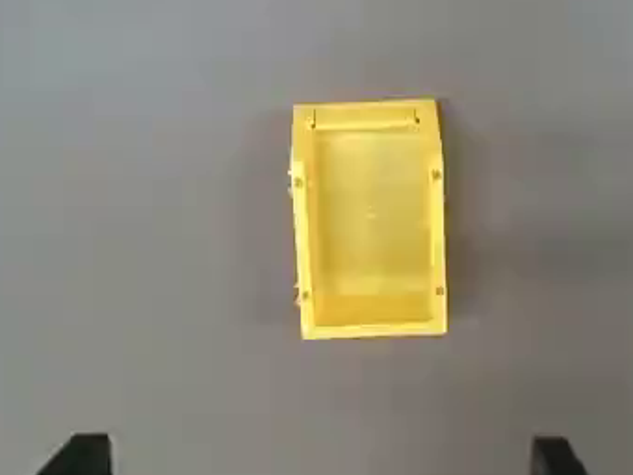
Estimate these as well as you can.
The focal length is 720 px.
Euclidean pixel (x=426, y=275)–pixel (x=472, y=104) (millimetres)	149
pixel (x=41, y=117) distance from lens (millimetres)	622
pixel (x=630, y=240) observed depth (millimetres)	605
pixel (x=331, y=65) depth from viewpoint (millimetres)	593
pixel (x=175, y=149) depth estimate (millimetres)	619
distance from camera to pixel (x=426, y=275) (millimetres)	614
pixel (x=472, y=104) depth (millimetres)	591
